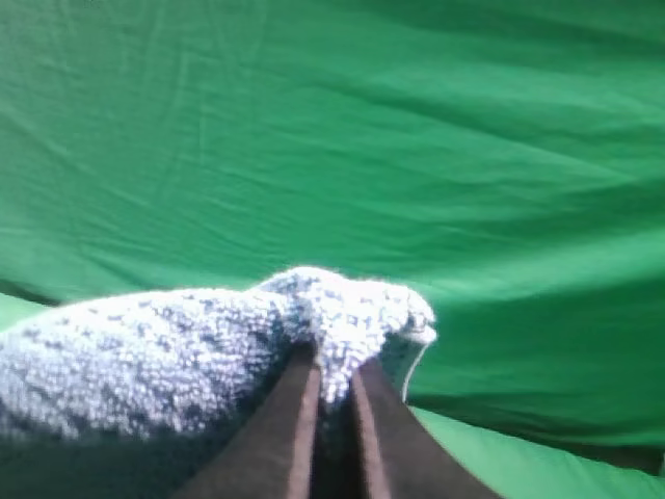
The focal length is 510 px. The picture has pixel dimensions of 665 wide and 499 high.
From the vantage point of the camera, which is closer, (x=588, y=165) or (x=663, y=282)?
(x=588, y=165)

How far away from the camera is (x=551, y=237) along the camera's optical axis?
1.216 ft

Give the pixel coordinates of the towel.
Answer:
[186, 353]

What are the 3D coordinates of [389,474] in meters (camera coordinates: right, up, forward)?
(0.008, -0.033, 0.071)

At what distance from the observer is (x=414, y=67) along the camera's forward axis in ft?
1.023

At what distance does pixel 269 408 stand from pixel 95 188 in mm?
413

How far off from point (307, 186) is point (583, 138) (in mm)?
190

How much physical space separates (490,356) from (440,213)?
16.8cm

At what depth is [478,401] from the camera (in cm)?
51.6

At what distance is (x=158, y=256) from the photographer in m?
0.492

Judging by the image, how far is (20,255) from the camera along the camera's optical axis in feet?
1.713

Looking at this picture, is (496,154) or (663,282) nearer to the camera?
(496,154)

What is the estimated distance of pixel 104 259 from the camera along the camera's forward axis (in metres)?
0.513

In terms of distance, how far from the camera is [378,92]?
1.073 feet

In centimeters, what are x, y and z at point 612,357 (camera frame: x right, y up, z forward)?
(23.7, -10.1, 43.6)

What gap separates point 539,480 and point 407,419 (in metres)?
0.469

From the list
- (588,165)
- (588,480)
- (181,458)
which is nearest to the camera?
(181,458)

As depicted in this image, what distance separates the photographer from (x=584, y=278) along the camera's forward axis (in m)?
0.383
